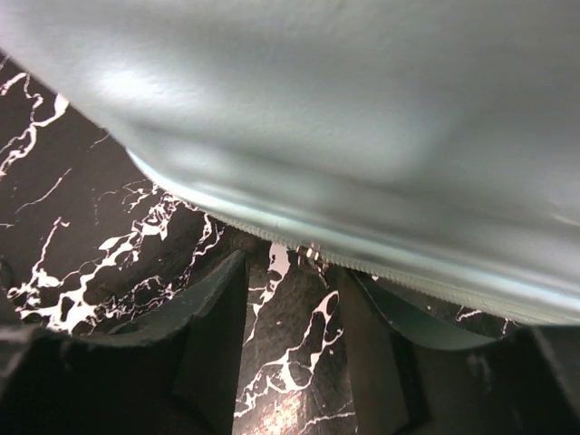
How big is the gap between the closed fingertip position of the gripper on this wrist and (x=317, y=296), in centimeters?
9.8

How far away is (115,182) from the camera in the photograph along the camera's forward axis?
0.883 feet

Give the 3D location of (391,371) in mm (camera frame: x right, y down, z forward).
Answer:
(18, 28, 66)

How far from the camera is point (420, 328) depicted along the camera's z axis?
77 mm

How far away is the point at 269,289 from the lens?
0.802ft

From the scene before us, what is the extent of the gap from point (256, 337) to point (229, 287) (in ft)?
0.463

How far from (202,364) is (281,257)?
6.63 inches

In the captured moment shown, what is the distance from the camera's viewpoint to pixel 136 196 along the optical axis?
0.265 meters

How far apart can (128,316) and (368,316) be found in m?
0.217

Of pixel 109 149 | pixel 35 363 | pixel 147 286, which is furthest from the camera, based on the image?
pixel 109 149

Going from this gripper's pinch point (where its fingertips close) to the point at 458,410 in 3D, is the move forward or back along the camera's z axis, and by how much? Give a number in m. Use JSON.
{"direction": "back", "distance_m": 0.103}

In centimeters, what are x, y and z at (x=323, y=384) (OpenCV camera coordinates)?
(1.9, 10.6, 23.0)

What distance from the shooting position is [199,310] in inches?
3.53

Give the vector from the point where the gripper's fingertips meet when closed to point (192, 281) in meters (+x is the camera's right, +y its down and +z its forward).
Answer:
(-0.070, 0.023, 0.101)

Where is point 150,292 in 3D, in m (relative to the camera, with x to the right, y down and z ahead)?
(-0.101, 0.050, 0.251)

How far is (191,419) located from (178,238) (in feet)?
0.639

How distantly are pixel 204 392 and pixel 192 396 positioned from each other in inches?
0.40

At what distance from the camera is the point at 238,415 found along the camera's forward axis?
231mm

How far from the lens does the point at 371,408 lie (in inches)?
3.27

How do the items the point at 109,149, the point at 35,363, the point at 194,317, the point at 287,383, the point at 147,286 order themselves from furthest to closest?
the point at 109,149 → the point at 147,286 → the point at 287,383 → the point at 194,317 → the point at 35,363

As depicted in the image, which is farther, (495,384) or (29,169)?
(29,169)

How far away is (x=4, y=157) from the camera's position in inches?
11.10

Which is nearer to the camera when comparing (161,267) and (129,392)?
(129,392)

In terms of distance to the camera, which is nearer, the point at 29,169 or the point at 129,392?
the point at 129,392

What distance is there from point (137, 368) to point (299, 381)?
0.666 feet

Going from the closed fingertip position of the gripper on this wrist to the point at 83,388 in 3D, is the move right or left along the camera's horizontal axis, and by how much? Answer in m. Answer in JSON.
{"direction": "left", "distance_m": 0.023}

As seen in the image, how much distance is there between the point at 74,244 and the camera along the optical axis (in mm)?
263
